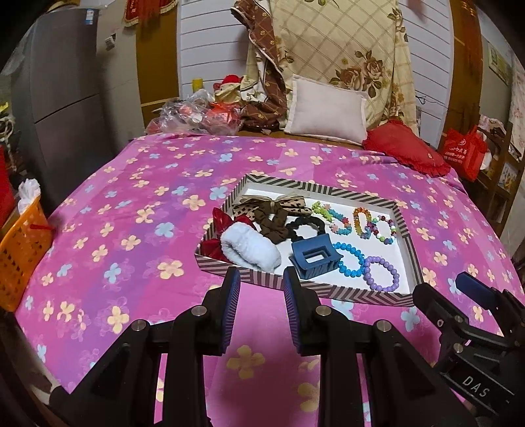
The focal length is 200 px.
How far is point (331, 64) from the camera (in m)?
0.767
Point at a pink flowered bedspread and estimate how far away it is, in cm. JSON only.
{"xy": [119, 263], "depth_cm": 27.4}
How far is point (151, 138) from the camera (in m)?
0.695
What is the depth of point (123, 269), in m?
0.266
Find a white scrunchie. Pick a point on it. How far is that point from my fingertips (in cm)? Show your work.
Where the fingertips would meet: pixel (262, 273), depth ≈ 13.1 cm
White scrunchie: pixel (246, 248), depth ≈ 26.2 cm
Ahead = object depth - fingertip depth = 26.2 - 13.1 = 13.1 cm
Right of the fingertips ≈ -2.1 cm
Down from the fingertips ≈ 0.1 cm
Straight-line distance = √(ahead² + right² + down²) = √(13.1² + (-2.1)² + 0.1²) = 13.3 cm
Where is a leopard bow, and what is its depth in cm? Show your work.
Position in the image: (294, 203)
Edge pixels: (232, 209), (305, 202)
Span in the image = √((305 - 232)² + (209 - 202)²) = 73 px
True span ≈ 13.2 cm
Depth = focal length · true span / span in the image = 200 · 13.2 / 73 = 36.2 cm
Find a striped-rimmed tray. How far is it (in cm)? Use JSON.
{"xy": [272, 280], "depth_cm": 24.2}
